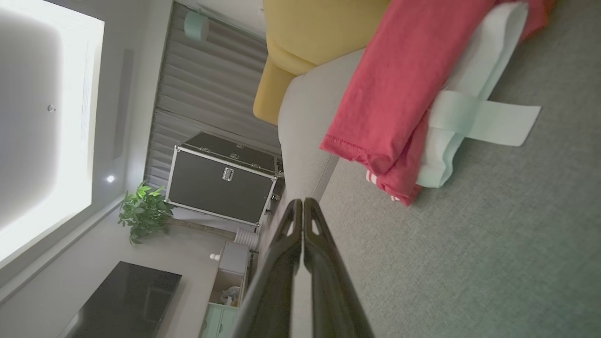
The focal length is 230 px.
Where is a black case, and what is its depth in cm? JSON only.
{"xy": [220, 178], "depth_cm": 269.1}
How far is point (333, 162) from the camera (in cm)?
58.4
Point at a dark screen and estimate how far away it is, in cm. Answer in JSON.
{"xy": [126, 300], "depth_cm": 224.1}
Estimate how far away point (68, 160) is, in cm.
247.8
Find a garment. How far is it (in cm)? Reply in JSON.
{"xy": [403, 89], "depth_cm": 17.4}
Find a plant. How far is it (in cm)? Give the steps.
Position in the image: (143, 211)
Edge pixels: (134, 193), (155, 233)
Size in pixels = √((155 − 134)² + (233 − 193)²) = 45 px
Real size ≈ 61.5 cm
Distance from the camera = focal length × real size / size in pixels = 230 × 61.5 / 45 = 314.3 cm
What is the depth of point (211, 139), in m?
3.174
